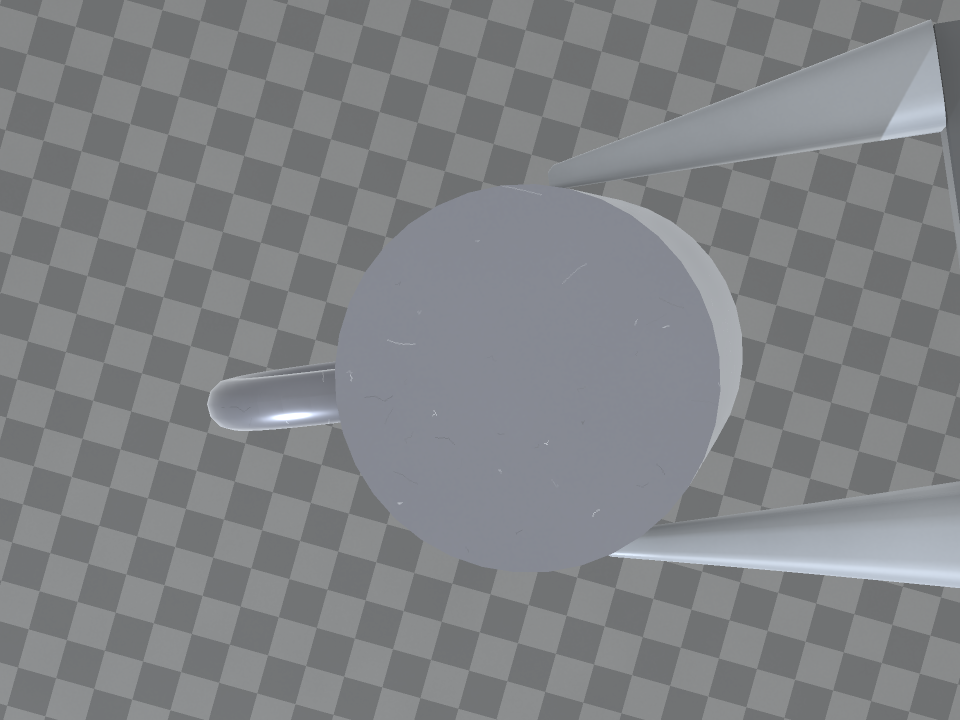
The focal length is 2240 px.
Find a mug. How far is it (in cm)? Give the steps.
Location: (522, 375)
Edge pixels: (363, 277), (699, 467)
Size in pixels = √((699 - 363)² + (467 - 277)²) = 386 px
Physical size ≈ 6.7 cm
Depth = focal length × physical size / size in pixels = 2240 × 6.7 / 386 = 38.9 cm
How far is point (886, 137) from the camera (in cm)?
41.9
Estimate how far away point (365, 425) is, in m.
0.39
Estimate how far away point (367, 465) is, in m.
0.39
